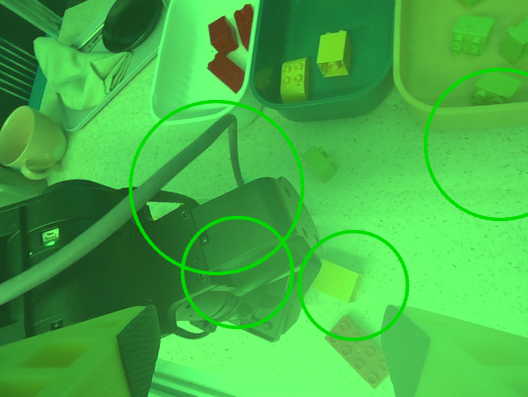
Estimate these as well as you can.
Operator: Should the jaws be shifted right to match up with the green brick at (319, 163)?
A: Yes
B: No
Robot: A
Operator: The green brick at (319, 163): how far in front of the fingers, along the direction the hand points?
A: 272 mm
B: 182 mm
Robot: A
